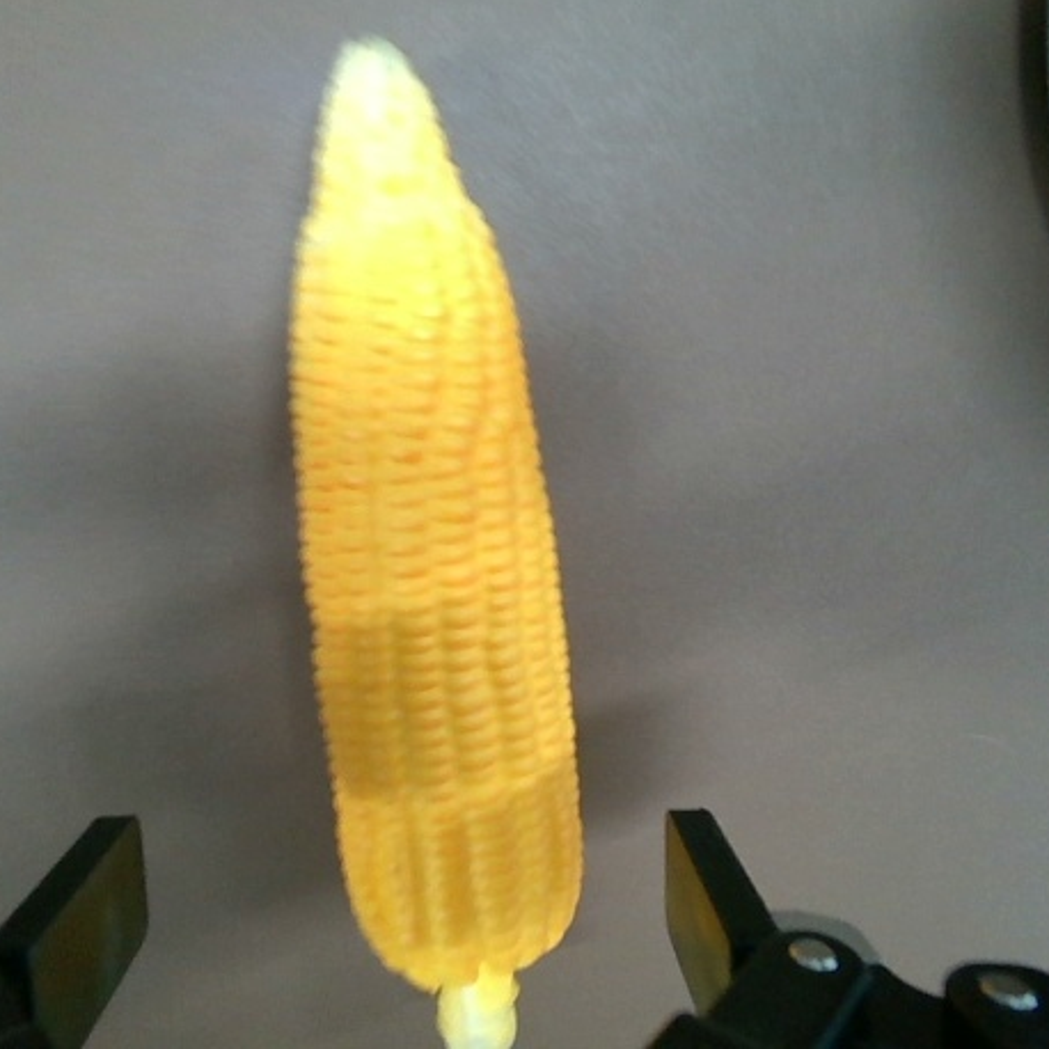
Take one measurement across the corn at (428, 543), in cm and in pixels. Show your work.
Real size: about 4.8 cm
Edge pixels: (301, 558), (553, 530)
Size in the image = sqrt((553 - 301)^2 + (558 - 530)^2) = 254 px
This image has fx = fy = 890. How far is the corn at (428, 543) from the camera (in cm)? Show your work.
Depth = focal length * real size / size in the image = 890 * 4.8 / 254 = 16.8 cm
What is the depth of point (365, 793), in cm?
17.1
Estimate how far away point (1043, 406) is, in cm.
19.6
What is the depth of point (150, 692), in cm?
19.5
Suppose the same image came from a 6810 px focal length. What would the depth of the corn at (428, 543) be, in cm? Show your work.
Depth = focal length * real size / size in the image = 6810 * 4.8 / 254 = 128.7 cm
